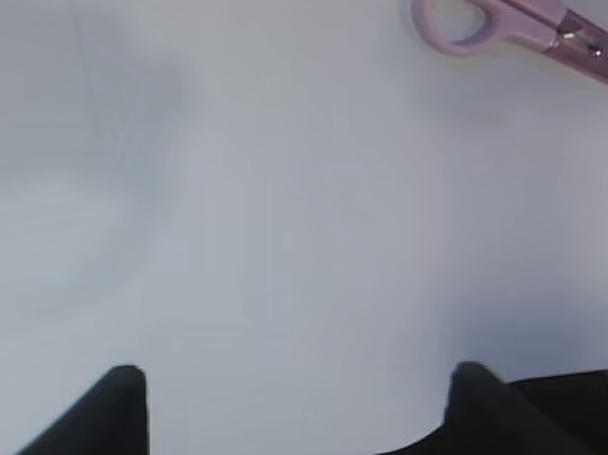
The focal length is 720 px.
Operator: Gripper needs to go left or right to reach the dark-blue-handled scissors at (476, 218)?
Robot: not in view
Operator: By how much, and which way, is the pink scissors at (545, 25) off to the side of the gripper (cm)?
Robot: right: 9.8
